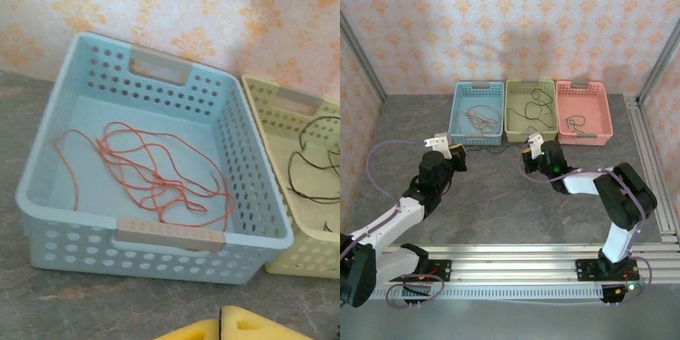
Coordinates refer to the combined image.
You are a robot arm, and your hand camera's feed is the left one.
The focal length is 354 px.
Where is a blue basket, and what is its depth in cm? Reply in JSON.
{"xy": [140, 258], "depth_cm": 28.4}
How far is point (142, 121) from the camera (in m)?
0.473
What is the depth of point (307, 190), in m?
0.497
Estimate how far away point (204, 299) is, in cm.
32.0
